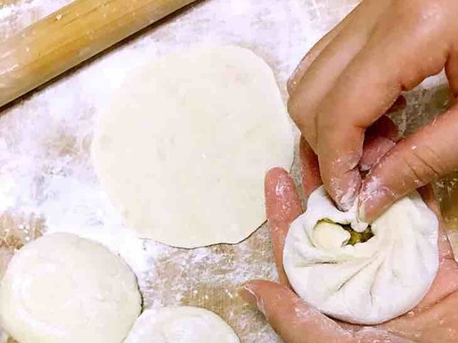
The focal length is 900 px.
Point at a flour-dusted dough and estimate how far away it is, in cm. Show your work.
Location: (194, 146)
Opposite edges: (139, 233), (251, 52)
Size in the image = sqrt((251 - 139)**2 + (233 - 52)**2) = 213 px
True size ~ 10.2 cm
Depth = focal length * true size / size in the image = 900 * 10.2 / 213 = 43.1 cm
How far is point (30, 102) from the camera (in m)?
0.45
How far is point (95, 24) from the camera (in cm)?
42.4
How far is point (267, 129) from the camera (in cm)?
43.0
